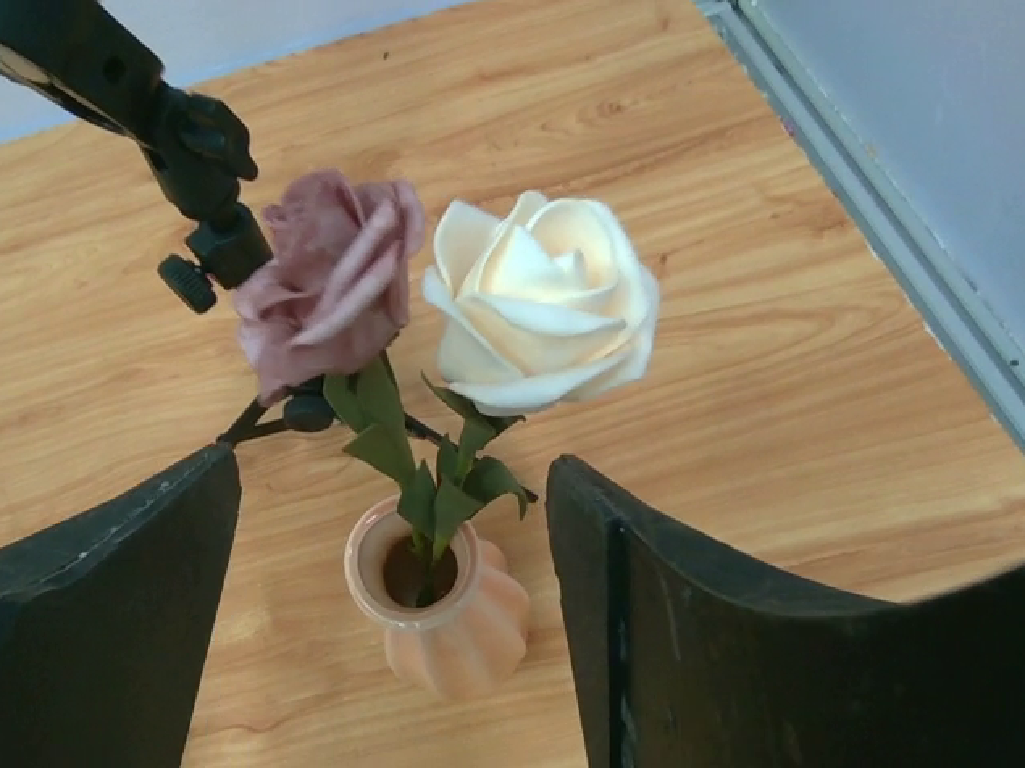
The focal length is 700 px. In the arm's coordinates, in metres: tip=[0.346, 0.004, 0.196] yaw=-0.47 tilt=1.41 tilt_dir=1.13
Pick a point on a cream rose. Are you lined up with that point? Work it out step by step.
Cream rose: pixel (541, 286)
Where the gripper would land if it went straight down: (428, 532)
Gap right in the picture ≈ 0.034 m
Gap up in the picture ≈ 0.012 m
Picture right, in the arm's axes = (cos(yaw), sin(yaw)) = (cos(-0.47), sin(-0.47)) = (0.892, -0.453)
Picture up, in the arm's axes = (-sin(yaw), cos(yaw)) = (0.453, 0.892)
Move = gap right × picture right + gap up × picture up = 0.034 × (0.892, -0.453) + 0.012 × (0.453, 0.892) = (0.036, -0.005) m
Target = tip + move = (0.346, 0.004) + (0.036, -0.005) = (0.382, -0.001) m
Distance to move = √(0.036² + (-0.005)²) = 0.036 m
Lined up (within 0.02 m)? 0.036 ≥ 0.02, so no
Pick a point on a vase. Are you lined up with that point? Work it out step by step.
Vase: pixel (456, 641)
Where the gripper would land if it went straight down: (428, 532)
Gap right in the picture ≈ 0.003 m
Gap up in the picture ≈ -0.023 m
Picture right, in the arm's axes = (cos(yaw), sin(yaw)) = (cos(-0.47), sin(-0.47)) = (0.892, -0.453)
Picture up, in the arm's axes = (-sin(yaw), cos(yaw)) = (0.453, 0.892)
Move = gap right × picture right + gap up × picture up = 0.003 × (0.892, -0.453) + (-0.023) × (0.453, 0.892) = (-0.008, -0.022) m
Target = tip + move = (0.346, 0.004) + (-0.008, -0.022) = (0.338, -0.018) m
Distance to move = √((-0.008)² + (-0.022)²) = 0.023 m
Lined up (within 0.02 m)? 0.023 ≥ 0.02, so no
